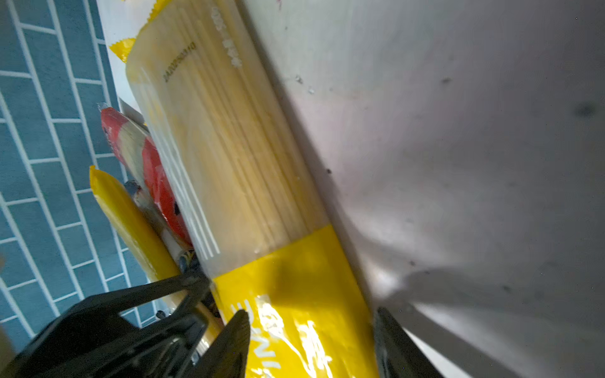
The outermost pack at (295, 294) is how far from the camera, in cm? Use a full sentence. The outermost pack at (295, 294) is at a depth of 9.6 centimeters.
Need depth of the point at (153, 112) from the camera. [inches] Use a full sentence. Along the camera's viewing axis, the point at (153, 112) is 4.7 inches out.
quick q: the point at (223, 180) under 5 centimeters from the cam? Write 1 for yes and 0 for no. 0
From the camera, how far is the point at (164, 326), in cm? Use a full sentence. The camera sees the point at (164, 326) at a depth of 12.1 centimeters.
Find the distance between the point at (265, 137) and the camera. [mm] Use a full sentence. The point at (265, 137) has a depth from the camera of 100 millimeters.
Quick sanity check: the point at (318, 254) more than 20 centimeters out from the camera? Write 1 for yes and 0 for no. 0
